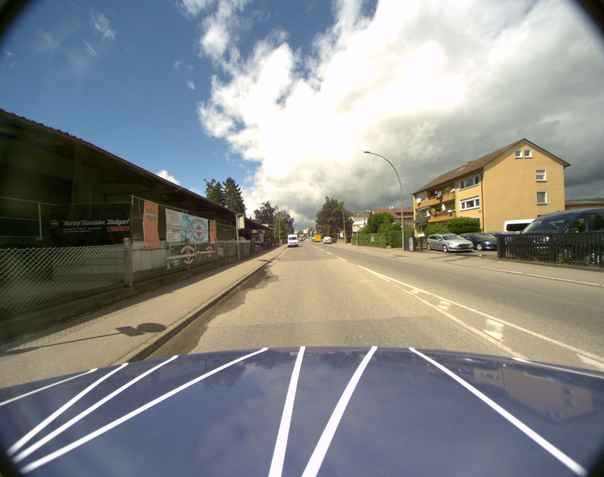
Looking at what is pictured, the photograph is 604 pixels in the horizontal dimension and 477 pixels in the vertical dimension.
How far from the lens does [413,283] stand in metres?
7.26

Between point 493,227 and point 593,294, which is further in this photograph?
point 493,227

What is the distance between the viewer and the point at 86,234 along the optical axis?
6.78 meters

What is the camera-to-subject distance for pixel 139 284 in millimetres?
7075

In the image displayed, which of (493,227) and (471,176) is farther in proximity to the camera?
(471,176)

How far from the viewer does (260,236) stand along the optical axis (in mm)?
44295

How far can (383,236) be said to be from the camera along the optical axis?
25.7 m

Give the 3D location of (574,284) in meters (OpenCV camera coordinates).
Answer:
(8.41, 1.36, 6.58)

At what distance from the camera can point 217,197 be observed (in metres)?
64.9

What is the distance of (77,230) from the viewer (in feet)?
21.7

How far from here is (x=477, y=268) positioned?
33.6 ft

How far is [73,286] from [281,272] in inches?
297

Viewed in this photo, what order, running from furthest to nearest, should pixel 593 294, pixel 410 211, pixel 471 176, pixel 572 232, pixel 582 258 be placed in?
pixel 410 211 > pixel 471 176 > pixel 572 232 > pixel 582 258 > pixel 593 294

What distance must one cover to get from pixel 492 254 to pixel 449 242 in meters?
2.66

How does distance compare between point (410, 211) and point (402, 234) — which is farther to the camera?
point (410, 211)

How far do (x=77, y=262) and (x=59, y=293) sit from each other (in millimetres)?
1206

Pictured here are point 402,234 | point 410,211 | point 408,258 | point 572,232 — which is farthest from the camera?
point 410,211

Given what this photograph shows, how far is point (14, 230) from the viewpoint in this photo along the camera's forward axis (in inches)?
293

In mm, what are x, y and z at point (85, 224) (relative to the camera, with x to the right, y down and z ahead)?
(-6792, -501, 6620)

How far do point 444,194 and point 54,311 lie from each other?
3853 cm

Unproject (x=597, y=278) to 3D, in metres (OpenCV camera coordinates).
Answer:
(9.77, 1.27, 7.05)

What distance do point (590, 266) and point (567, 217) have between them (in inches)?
160

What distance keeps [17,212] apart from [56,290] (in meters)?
3.98
